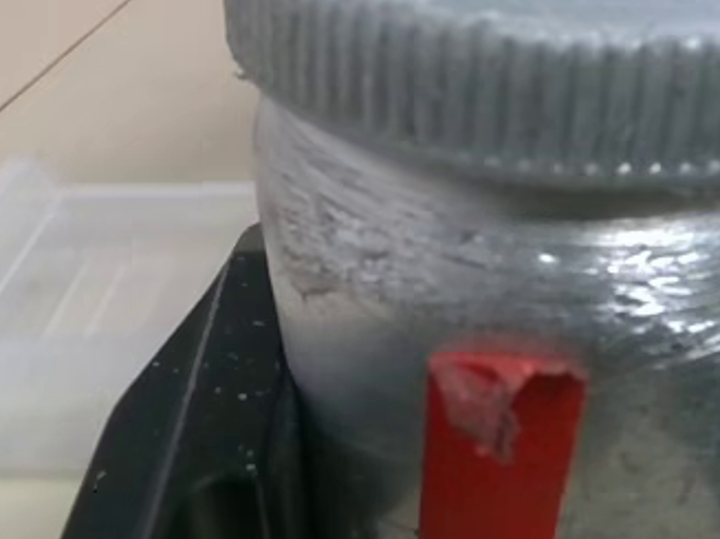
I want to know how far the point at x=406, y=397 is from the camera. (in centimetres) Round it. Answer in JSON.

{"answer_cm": 6}

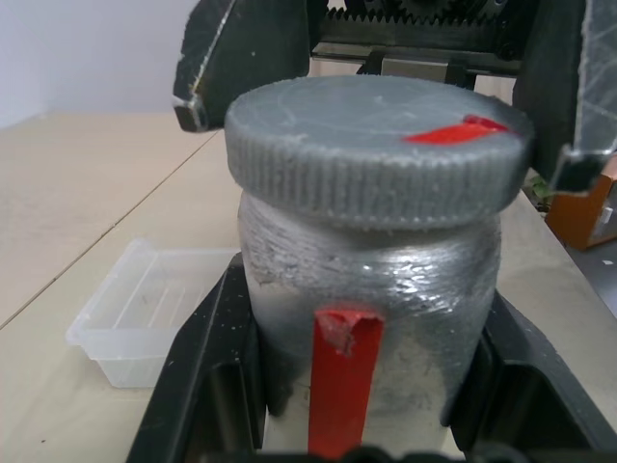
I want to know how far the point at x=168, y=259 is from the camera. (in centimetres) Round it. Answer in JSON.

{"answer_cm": 26}

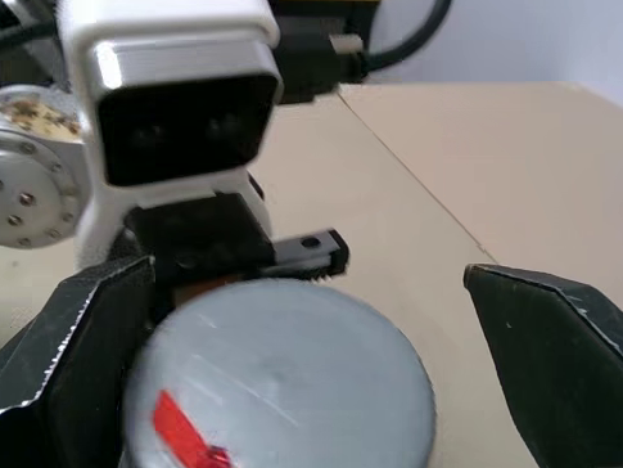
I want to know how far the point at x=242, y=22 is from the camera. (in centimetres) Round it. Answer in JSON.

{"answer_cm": 11}

